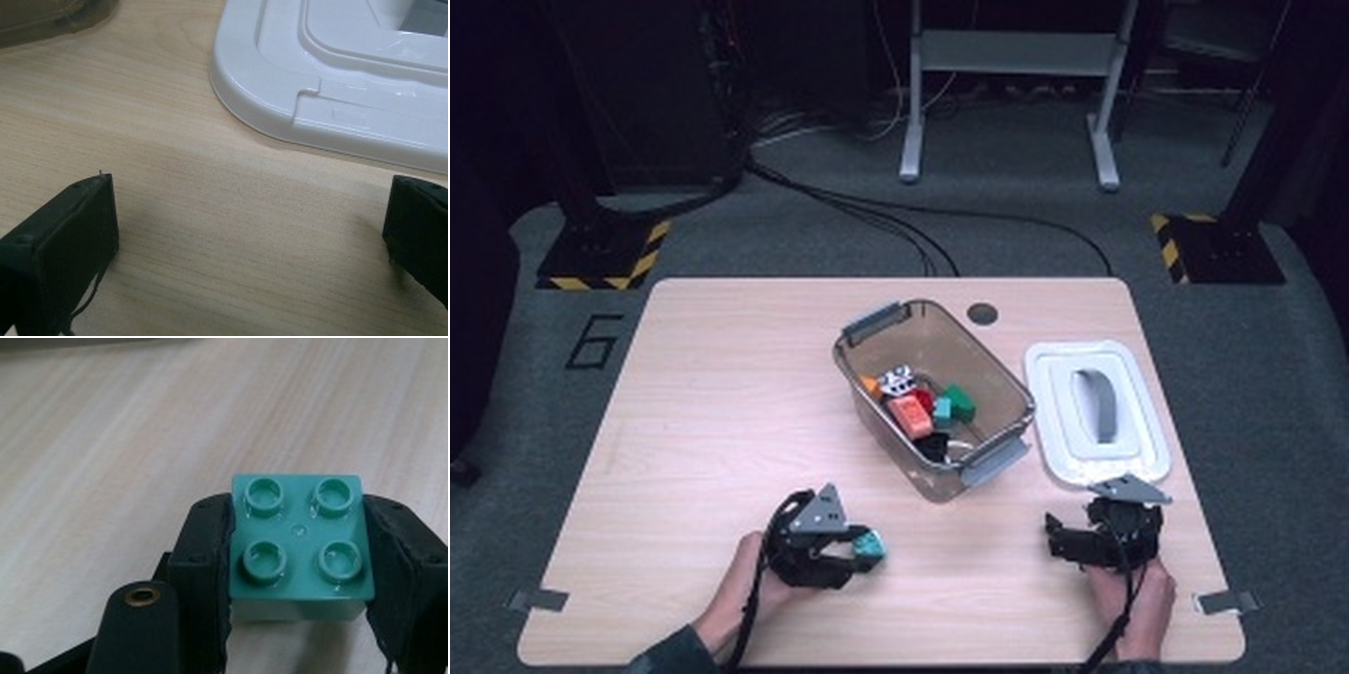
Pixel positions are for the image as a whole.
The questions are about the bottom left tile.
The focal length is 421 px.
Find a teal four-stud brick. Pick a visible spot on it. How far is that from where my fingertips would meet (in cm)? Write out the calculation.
Where the fingertips would meet: at (296, 538), depth ≈ 11.4 cm
Teal four-stud brick: at (300, 547), depth ≈ 8.9 cm
Forward = object depth - fingertip depth = 8.9 - 11.4 = -2.5 cm
Right of the fingertips ≈ -0.1 cm
Down from the fingertips ≈ 0.0 cm
Total distance = sqrt(forward^2 + right^2 + down^2) = sqrt((-2.5)^2 + (-0.1)^2 + 0.0^2) = 2.5 cm
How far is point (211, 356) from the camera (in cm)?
16.4
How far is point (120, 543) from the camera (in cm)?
12.4
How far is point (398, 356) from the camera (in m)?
0.17
